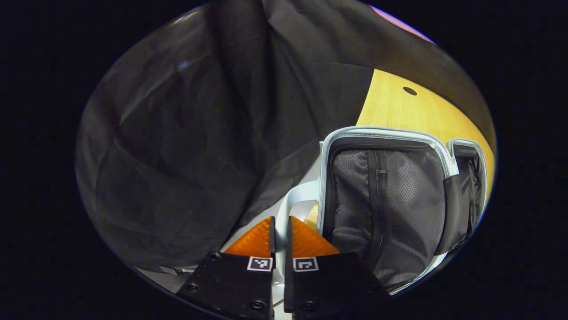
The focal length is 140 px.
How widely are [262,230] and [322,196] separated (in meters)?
0.08

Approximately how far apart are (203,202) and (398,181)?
1.876ft

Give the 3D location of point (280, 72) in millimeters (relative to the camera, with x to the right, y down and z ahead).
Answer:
(-14, -408, 464)

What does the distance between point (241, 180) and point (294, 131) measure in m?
0.36

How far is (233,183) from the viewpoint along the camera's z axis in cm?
53.7

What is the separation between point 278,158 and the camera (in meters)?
0.69

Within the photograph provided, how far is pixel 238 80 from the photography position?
336mm

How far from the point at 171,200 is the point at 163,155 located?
0.595 ft

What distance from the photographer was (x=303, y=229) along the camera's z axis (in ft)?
0.35

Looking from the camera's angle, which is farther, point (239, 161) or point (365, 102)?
point (239, 161)

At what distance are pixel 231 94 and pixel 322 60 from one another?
441 mm

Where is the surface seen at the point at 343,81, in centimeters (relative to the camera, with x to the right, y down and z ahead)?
(27.9, -42.6, 51.8)

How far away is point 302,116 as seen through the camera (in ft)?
2.20

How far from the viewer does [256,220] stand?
858mm

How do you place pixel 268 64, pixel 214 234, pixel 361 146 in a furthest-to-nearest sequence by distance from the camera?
pixel 214 234 → pixel 268 64 → pixel 361 146

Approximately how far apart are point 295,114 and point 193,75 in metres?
0.49

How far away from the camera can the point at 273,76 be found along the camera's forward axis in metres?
0.45

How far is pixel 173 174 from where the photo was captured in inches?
12.06

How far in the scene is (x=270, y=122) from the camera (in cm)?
55.9

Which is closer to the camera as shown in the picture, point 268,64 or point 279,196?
point 268,64

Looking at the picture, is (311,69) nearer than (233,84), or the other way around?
(233,84)

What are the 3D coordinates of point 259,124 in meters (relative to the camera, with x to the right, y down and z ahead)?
(-0.092, -0.162, 0.514)

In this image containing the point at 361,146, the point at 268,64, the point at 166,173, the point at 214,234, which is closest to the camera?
the point at 361,146
